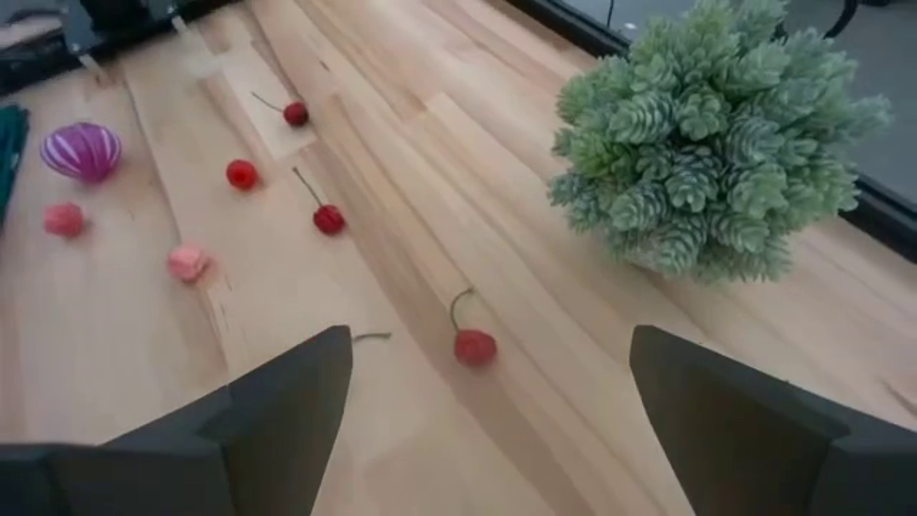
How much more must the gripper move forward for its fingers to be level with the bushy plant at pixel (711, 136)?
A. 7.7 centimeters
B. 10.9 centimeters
B
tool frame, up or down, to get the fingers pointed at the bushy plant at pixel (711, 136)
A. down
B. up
B
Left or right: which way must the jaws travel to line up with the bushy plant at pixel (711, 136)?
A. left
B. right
B
